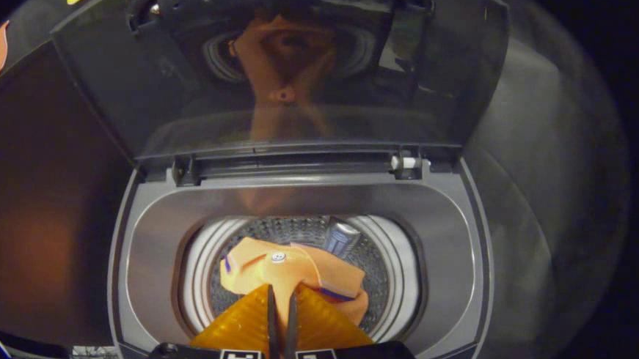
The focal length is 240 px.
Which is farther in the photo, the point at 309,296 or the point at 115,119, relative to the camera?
the point at 115,119

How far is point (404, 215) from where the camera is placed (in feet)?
0.811

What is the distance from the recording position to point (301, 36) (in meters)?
0.129

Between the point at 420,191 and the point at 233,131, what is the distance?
18.3 centimetres

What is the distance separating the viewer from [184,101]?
0.526 ft

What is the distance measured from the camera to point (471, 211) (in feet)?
0.643

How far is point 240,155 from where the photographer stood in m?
0.212

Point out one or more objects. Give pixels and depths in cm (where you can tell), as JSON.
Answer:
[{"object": "orange garment", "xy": [285, 266]}, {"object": "top-loading washing machine", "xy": [153, 248], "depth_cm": 20.2}, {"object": "lid hinges", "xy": [406, 163], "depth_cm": 21.3}, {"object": "round drum", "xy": [388, 271]}]

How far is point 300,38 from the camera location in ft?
0.427

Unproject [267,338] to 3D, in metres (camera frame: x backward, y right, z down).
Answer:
(-0.078, -0.019, 0.079)

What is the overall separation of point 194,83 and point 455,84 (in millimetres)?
211

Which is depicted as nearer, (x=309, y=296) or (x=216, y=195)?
(x=309, y=296)

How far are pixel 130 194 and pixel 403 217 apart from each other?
30.6 centimetres

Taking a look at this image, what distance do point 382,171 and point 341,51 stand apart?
0.415 ft

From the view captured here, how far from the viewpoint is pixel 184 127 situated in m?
0.183

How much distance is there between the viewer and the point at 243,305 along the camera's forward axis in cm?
10.4

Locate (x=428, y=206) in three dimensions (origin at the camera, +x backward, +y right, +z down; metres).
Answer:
(-0.220, 0.112, 0.030)

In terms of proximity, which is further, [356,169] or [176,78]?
[356,169]
